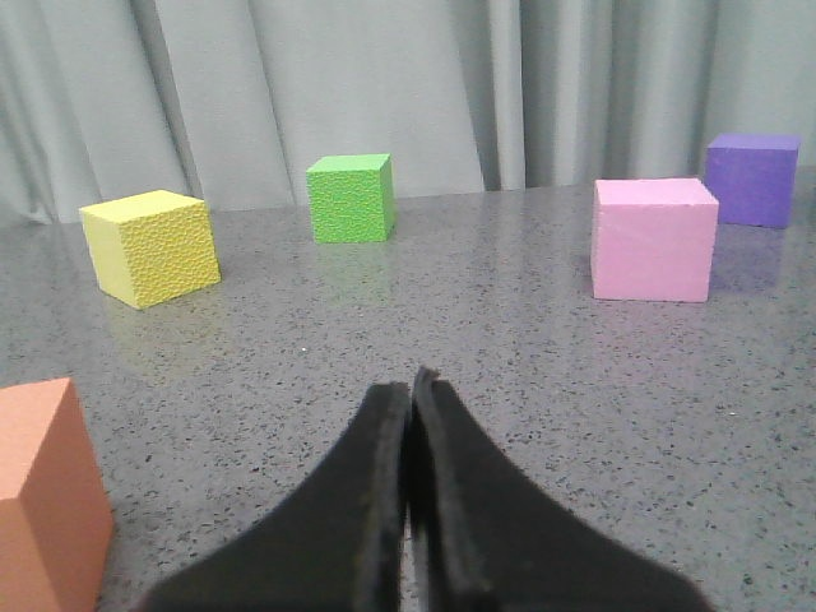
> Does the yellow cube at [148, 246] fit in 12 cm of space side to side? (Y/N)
Y
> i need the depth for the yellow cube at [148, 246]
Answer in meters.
0.40
